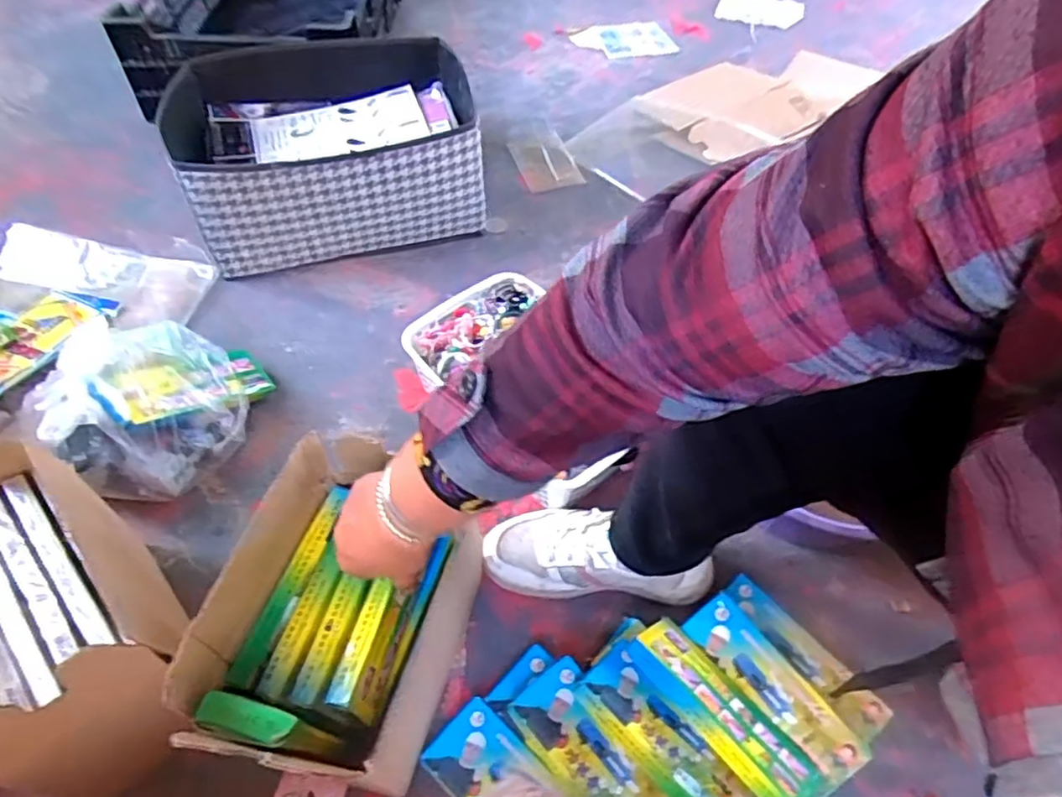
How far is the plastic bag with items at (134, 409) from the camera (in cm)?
74.4
